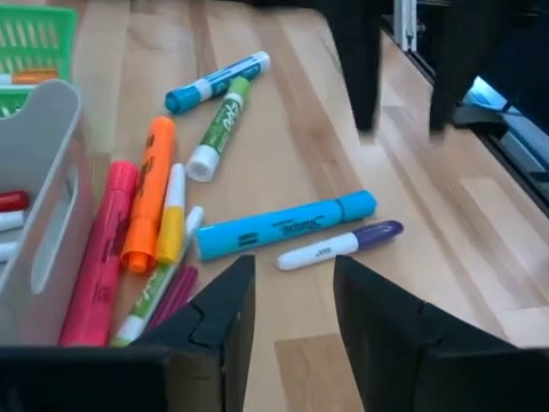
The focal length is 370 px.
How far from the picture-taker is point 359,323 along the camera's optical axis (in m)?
0.086

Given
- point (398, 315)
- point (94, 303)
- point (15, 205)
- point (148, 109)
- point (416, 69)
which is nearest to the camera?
point (398, 315)

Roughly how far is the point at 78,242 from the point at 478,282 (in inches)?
9.12

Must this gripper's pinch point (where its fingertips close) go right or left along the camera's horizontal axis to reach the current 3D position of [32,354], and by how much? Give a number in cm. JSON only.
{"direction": "left", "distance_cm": 3.0}

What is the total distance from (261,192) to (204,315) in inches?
7.41

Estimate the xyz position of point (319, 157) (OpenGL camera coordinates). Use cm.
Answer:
(3.5, 3.8, -29.1)

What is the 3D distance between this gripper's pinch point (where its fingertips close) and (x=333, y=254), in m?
0.115

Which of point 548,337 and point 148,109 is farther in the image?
point 148,109

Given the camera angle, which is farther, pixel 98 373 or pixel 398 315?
pixel 398 315

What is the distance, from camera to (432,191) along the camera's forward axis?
28.6 cm

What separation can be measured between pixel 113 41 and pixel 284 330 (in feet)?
1.074

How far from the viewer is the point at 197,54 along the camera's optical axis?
37.1cm

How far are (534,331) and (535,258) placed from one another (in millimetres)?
62

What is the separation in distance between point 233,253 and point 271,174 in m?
0.076

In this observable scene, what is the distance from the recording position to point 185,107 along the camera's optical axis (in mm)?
293

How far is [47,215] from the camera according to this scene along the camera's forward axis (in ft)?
0.416

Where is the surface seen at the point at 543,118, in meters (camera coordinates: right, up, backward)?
(1.468, 0.477, -2.051)

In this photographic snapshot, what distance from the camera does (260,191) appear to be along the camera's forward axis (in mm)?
255

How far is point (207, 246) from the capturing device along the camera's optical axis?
0.201m

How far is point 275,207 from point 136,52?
0.228 meters

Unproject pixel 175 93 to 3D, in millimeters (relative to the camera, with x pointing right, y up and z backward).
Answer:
(-77, 88, -287)

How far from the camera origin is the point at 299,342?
0.613 ft

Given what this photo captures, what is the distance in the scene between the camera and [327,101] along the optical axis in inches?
13.77

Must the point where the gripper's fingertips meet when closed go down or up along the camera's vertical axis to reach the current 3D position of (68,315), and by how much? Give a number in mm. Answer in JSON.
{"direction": "down", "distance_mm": 29}

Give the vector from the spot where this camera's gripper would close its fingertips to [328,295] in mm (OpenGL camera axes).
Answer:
(24, -30, -99)

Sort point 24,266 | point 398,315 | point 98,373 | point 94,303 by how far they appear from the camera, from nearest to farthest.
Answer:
point 98,373 → point 398,315 → point 24,266 → point 94,303

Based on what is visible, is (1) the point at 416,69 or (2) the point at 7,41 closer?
(2) the point at 7,41
